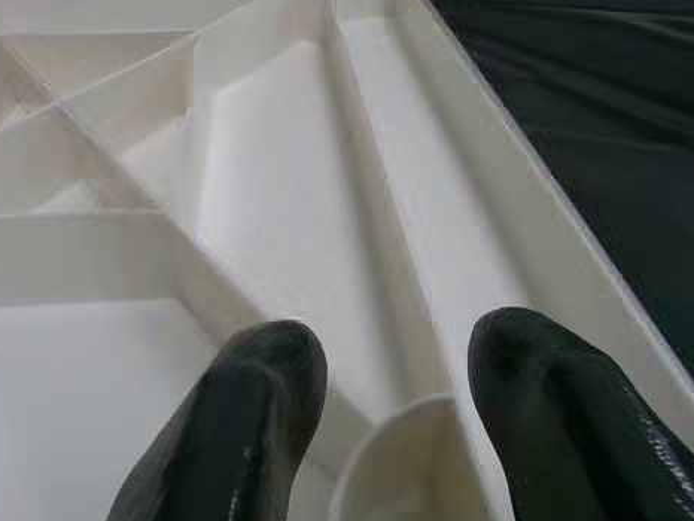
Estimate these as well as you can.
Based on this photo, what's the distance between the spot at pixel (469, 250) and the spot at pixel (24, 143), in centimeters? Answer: 14.5
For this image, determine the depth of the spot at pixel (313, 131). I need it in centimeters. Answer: 25.3
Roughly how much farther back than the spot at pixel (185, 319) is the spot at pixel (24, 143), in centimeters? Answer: 3.1
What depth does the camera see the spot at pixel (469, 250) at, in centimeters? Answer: 18.0
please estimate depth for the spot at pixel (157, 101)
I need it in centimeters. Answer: 23.5
